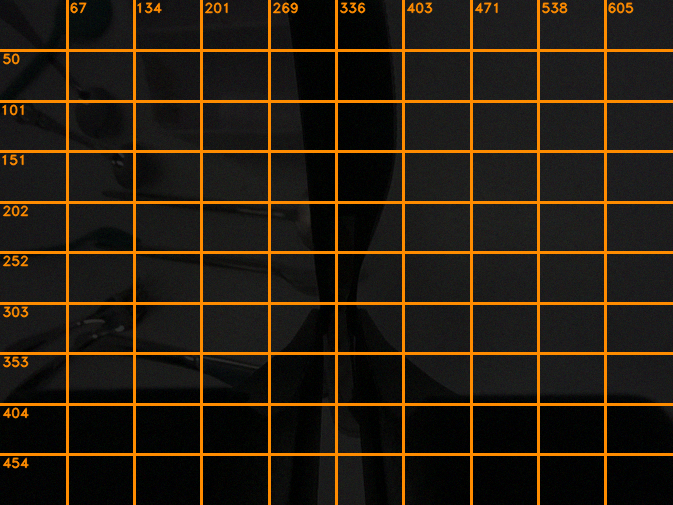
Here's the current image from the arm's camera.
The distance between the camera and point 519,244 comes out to 27 centimetres.
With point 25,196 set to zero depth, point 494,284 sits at -8 centimetres.
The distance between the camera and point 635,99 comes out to 25 centimetres.
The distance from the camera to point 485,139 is 27 centimetres.
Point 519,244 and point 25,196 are 40 centimetres apart.
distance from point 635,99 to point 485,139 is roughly 9 centimetres
